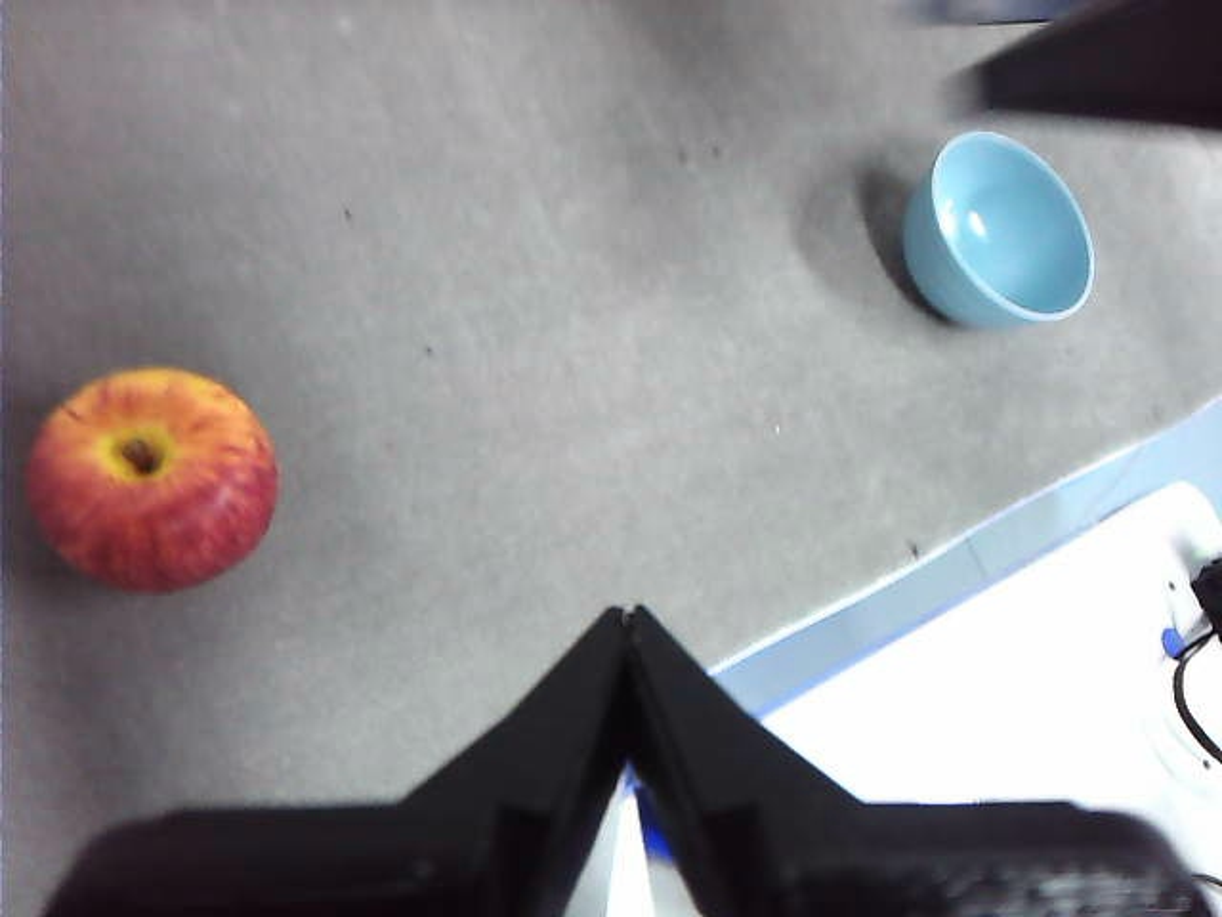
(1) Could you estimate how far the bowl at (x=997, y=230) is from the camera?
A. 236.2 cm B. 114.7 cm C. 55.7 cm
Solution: C
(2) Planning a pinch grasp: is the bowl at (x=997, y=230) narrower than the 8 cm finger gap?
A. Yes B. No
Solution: B
